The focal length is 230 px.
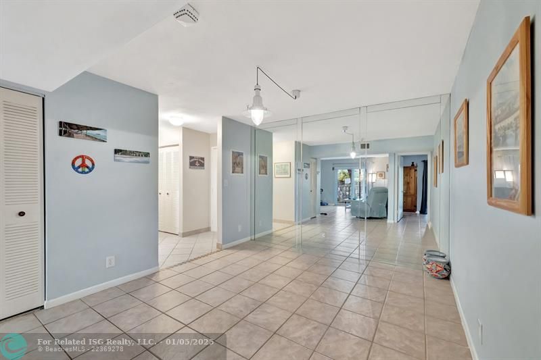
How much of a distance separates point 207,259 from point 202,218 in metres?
2.19

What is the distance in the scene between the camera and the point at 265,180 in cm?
562

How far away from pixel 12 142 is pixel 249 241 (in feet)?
12.7

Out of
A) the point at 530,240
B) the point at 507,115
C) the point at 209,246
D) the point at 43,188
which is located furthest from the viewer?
the point at 209,246

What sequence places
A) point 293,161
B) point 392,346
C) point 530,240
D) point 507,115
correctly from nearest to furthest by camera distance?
point 530,240, point 507,115, point 392,346, point 293,161

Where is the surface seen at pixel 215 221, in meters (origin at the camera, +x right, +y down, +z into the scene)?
(-1.42, 1.07, 6.05)

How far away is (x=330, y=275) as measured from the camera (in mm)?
3219

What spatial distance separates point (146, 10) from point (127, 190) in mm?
2359

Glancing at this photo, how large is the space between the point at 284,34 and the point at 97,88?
7.61 ft

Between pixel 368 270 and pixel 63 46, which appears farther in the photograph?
pixel 368 270

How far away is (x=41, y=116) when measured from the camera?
7.89ft

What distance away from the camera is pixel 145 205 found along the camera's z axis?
325 centimetres

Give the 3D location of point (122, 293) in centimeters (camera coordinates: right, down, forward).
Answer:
(-173, 132, 272)

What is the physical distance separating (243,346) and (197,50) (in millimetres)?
2631

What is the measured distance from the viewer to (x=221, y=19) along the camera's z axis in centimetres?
181

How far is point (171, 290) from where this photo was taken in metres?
2.79

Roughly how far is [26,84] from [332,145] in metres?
6.54

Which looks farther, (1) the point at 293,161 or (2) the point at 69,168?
(1) the point at 293,161

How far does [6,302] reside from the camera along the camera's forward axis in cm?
221

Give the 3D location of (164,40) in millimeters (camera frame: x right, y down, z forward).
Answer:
(-936, -1239, 2072)

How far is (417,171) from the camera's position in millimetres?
9797

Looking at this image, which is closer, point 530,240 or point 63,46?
point 530,240

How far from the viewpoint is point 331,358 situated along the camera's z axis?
1.71 meters
